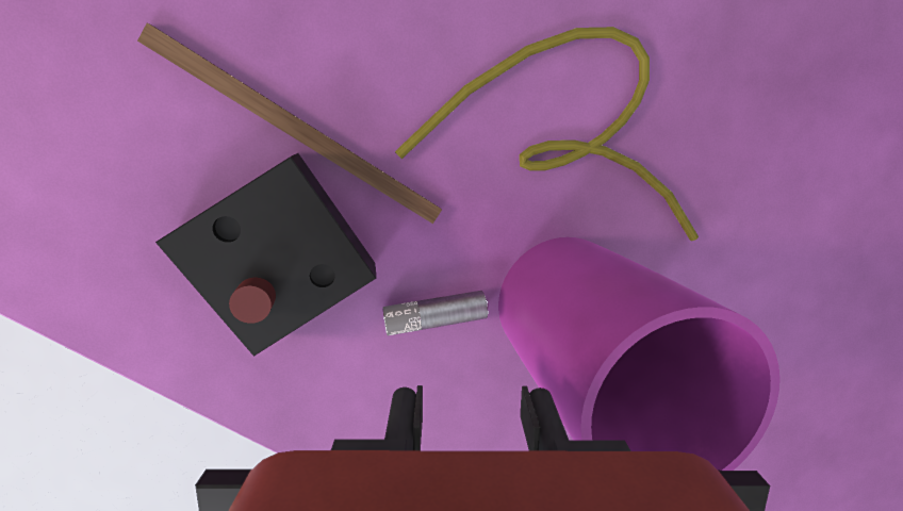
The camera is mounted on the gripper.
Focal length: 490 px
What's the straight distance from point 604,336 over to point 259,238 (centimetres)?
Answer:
14 centimeters
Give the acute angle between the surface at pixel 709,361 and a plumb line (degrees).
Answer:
0 degrees
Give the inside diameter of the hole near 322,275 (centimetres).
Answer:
1 centimeter
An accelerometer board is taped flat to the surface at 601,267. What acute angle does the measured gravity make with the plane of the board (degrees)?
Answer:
1 degree
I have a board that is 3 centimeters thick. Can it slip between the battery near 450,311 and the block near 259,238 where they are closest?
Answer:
no
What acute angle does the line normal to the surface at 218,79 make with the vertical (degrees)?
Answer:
0 degrees
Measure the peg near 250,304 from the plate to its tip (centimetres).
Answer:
1 centimeter
